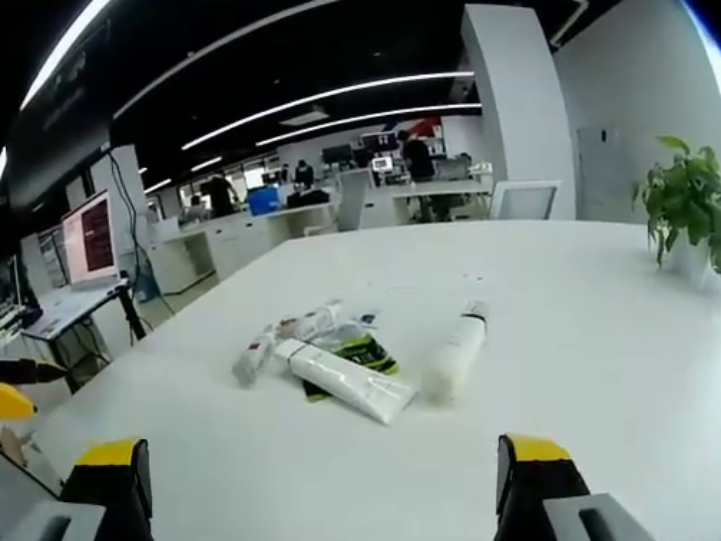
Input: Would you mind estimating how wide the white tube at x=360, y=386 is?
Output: 4.2 centimetres
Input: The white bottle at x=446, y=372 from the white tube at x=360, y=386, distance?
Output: 9.4 centimetres
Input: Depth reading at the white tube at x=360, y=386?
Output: 32.1 centimetres
